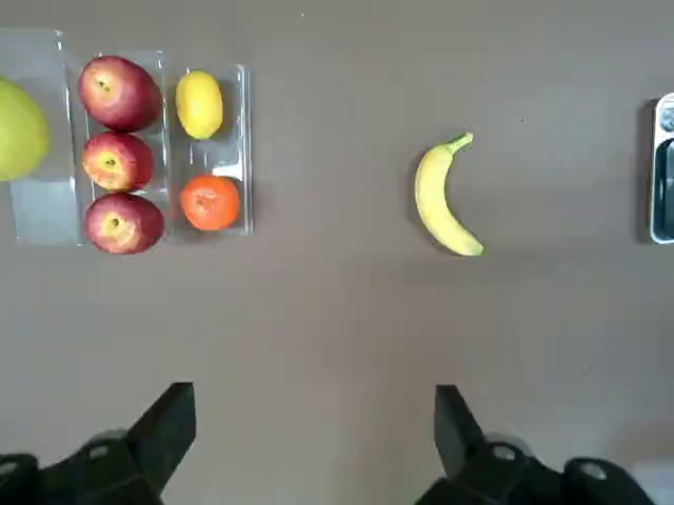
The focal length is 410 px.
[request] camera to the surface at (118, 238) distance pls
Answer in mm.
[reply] The depth is 459 millimeters.
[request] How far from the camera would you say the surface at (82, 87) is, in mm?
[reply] About 431 millimeters from the camera.
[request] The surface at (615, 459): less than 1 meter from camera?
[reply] Yes.
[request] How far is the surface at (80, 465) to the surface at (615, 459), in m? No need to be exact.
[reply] Best guess: 0.82 meters.
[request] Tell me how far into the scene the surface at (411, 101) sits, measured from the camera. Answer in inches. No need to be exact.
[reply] I'd estimate 23 inches.
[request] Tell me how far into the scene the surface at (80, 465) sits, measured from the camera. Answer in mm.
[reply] Roughly 92 millimeters.
